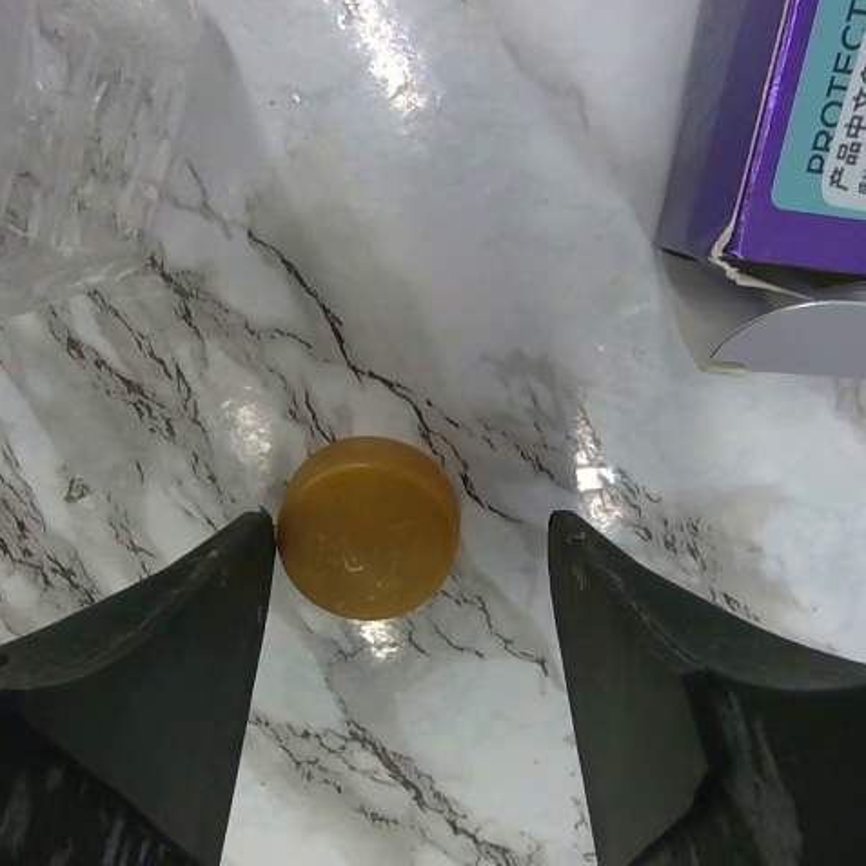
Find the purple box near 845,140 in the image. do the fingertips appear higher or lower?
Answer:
Lower.
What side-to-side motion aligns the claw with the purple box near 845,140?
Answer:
65 mm right.
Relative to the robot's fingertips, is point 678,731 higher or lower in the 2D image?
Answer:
Lower.
